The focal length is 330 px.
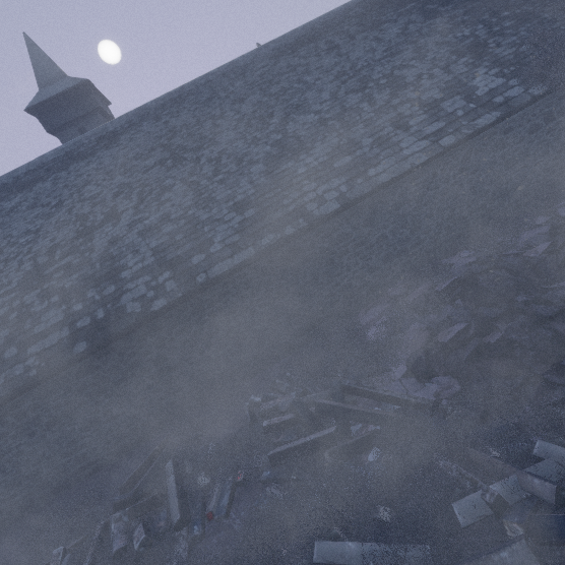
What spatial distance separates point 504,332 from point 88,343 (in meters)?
8.40

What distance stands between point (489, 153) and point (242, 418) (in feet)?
31.0

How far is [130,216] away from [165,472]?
6761 millimetres

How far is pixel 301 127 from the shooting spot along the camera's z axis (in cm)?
986

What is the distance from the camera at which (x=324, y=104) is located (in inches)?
400

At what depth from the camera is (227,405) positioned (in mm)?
7686

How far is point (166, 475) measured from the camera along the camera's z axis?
251 inches

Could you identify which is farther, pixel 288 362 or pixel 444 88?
pixel 444 88

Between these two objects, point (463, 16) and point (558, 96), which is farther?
point (463, 16)

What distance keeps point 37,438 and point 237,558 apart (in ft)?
21.4

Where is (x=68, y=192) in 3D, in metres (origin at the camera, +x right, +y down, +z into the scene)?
(-7.26, -3.09, 11.20)

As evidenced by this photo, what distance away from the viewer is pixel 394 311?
745cm

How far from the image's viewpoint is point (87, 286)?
28.7ft

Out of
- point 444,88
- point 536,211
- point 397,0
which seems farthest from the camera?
point 397,0

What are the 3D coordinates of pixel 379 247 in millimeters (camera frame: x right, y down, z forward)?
(2649, -969, 8709)

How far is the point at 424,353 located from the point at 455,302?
58.6 inches

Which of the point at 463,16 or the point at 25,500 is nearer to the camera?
the point at 25,500

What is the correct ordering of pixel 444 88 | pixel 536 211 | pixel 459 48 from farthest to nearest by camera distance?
pixel 459 48, pixel 444 88, pixel 536 211

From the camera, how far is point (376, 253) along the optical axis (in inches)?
344

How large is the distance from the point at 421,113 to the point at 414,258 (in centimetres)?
423

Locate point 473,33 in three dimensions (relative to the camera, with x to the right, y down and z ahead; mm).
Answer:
(6364, -8333, 10234)

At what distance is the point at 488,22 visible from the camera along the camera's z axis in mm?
10316

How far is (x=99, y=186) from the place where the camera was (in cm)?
1092
